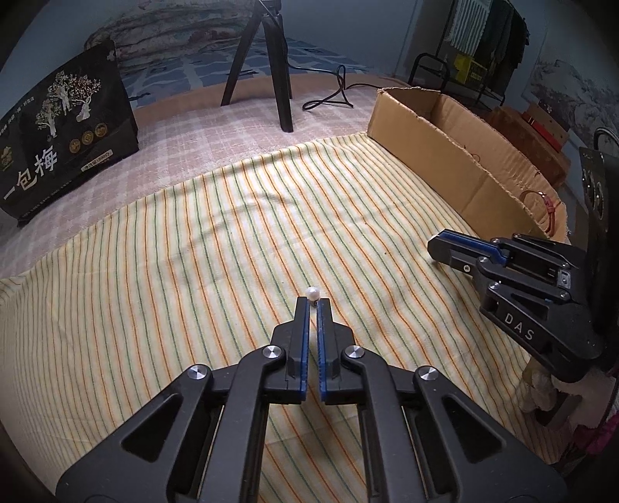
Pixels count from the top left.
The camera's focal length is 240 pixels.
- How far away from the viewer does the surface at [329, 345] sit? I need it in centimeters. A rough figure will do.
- approximately 9 cm
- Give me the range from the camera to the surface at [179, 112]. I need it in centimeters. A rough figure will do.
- approximately 27 cm
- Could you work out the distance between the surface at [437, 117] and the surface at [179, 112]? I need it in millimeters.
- approximately 403 mm
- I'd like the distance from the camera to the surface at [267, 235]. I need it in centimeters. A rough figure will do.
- approximately 17 cm
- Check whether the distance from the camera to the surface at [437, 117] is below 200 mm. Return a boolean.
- false
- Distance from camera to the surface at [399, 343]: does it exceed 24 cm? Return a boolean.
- false
